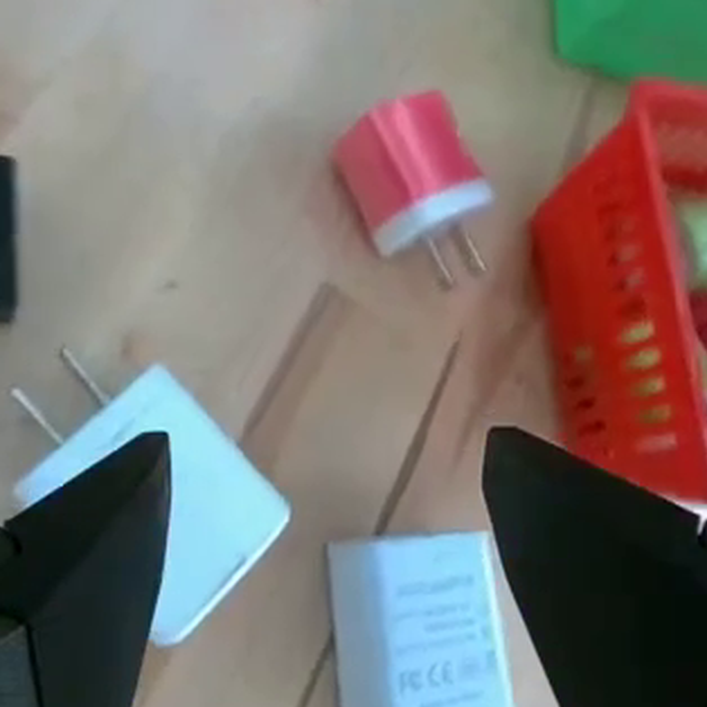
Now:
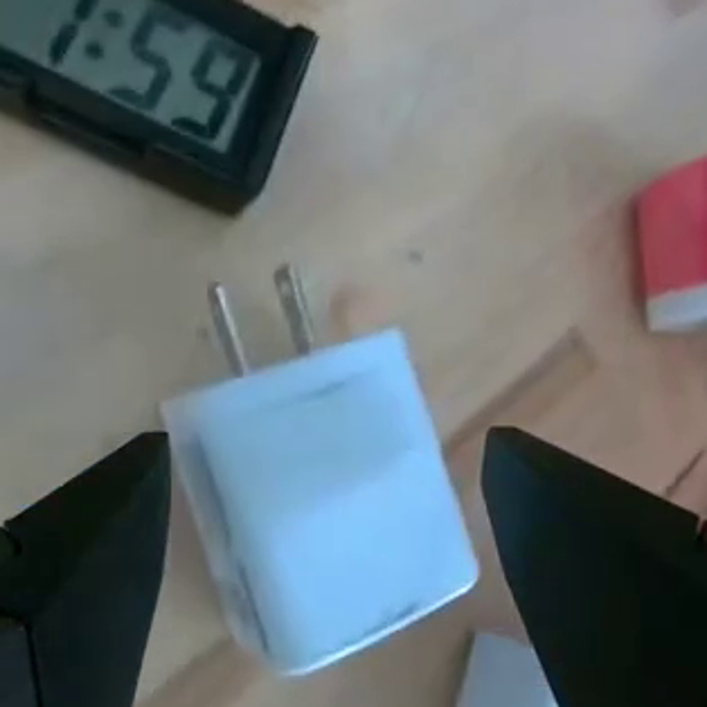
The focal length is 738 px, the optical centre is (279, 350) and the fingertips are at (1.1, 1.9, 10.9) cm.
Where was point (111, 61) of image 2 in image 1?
out of view
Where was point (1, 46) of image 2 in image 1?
out of view
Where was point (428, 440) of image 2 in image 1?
[215, 437]
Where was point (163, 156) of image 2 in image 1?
out of view
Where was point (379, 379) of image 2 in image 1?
[161, 406]
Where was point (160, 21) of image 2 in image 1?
out of view
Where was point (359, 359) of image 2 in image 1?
[139, 398]
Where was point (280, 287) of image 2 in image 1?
[66, 363]
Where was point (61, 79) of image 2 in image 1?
out of view
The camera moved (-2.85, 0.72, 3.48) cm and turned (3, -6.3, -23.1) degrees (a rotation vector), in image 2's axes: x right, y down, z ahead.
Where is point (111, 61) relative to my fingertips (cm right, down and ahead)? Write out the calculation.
In image 1: out of view, so can't triangulate
Depth by eye ≈ 12.3 cm
Right of the camera = (x - centre x) · depth / focal length = (111 - 279) · 12.3 / 738 = -2.8 cm
Down from the camera = (y - centre y) · depth / focal length = (61 - 350) · 12.3 / 738 = -4.8 cm
Offset = (right, down, depth) - fingertips = (-2.8, -4.8, 12.3) - (1.1, 1.9, 10.9) = (-3.9, -6.7, 1.4) cm
Between the fingers? no
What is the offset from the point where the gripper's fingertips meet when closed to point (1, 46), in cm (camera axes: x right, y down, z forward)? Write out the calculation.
In image 1: out of view, so can't triangulate
Depth by eye ≈ 11.7 cm
Right of the camera = (x - centre x) · depth / focal length = (1 - 279) · 11.7 / 738 = -4.4 cm
Down from the camera = (y - centre y) · depth / focal length = (46 - 350) · 11.7 / 738 = -4.8 cm
Offset = (right, down, depth) - fingertips = (-4.4, -4.8, 11.7) - (1.1, 1.9, 10.9) = (-5.5, -6.7, 0.8) cm
Between the fingers? no
